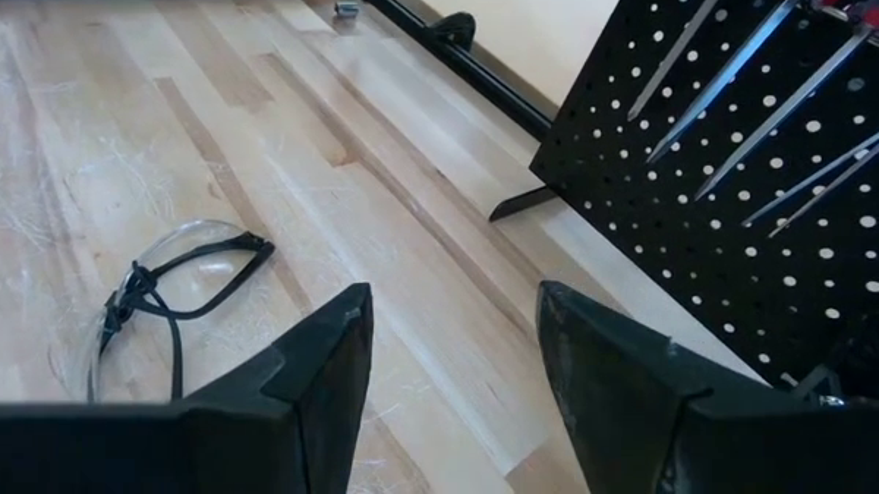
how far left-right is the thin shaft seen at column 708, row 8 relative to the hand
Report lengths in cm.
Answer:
Right by 16.4 cm.
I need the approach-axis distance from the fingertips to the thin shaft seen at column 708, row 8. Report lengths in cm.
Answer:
About 20.8 cm.
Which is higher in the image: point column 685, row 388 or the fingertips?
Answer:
The fingertips.
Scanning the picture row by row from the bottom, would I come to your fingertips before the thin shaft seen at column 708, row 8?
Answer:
Yes.
